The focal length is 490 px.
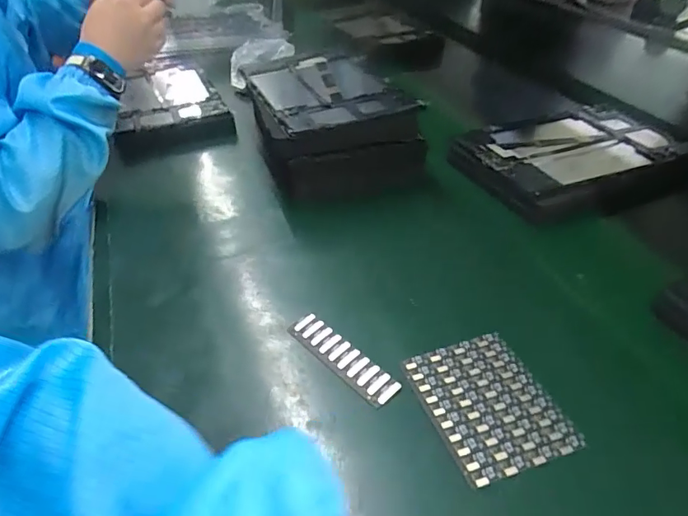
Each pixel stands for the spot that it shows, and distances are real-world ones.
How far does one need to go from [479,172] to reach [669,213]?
0.231 meters

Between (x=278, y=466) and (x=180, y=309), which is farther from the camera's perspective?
(x=180, y=309)

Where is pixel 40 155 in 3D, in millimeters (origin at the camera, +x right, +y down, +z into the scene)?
(-291, -98, 451)

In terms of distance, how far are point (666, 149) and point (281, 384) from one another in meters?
0.508

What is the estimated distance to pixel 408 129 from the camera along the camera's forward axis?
1.638 feet

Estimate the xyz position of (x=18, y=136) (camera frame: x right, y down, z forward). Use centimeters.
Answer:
(-31.3, -11.7, 45.2)

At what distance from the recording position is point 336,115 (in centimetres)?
50.4

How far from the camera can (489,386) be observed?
347mm

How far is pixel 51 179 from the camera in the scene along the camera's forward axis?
459 mm

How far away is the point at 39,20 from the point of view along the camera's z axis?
0.785 meters

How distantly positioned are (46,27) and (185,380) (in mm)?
746

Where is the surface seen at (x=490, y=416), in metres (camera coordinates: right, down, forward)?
(0.096, 0.104, 0.329)

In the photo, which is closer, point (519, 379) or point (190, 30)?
point (519, 379)

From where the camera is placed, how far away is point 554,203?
19.89 inches

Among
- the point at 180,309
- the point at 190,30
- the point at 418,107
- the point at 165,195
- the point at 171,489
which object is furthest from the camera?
the point at 190,30

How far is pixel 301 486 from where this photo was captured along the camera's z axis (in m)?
0.200

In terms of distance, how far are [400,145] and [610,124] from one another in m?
0.314

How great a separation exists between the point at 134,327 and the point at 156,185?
9.54 inches

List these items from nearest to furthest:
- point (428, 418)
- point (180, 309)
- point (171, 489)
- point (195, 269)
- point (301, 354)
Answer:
1. point (171, 489)
2. point (428, 418)
3. point (301, 354)
4. point (180, 309)
5. point (195, 269)

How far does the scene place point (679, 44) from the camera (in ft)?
3.467

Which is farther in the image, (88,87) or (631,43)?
(631,43)

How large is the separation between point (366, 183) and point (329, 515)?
0.363m

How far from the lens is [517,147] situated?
22.76 inches
